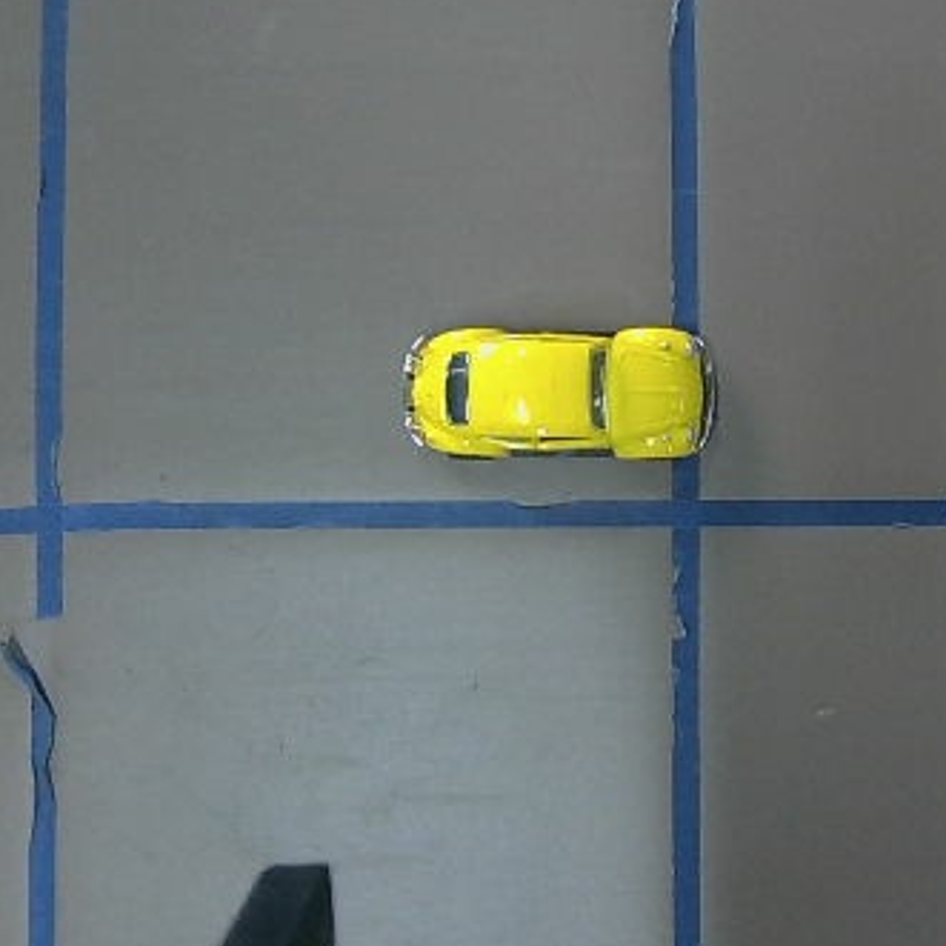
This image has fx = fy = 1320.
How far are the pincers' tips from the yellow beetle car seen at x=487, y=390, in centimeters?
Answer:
31.7 cm
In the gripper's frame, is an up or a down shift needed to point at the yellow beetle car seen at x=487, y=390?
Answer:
up
